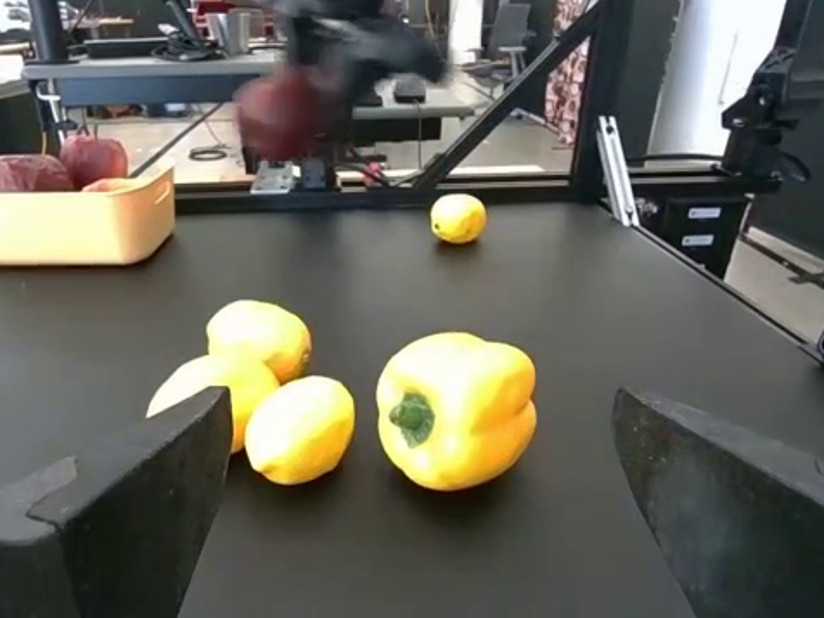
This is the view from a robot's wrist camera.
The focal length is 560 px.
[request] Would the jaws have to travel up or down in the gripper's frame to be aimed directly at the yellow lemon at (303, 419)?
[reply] Down.
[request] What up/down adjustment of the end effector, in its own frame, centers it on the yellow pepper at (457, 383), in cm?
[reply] Down 7.3 centimeters.
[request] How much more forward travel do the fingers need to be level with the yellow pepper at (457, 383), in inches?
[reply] Roughly 6.0 inches.
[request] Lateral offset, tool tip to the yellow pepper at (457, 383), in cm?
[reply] Right 3.0 centimeters.
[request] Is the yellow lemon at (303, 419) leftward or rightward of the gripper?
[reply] Left.
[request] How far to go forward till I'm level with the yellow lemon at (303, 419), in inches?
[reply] Roughly 6.1 inches.
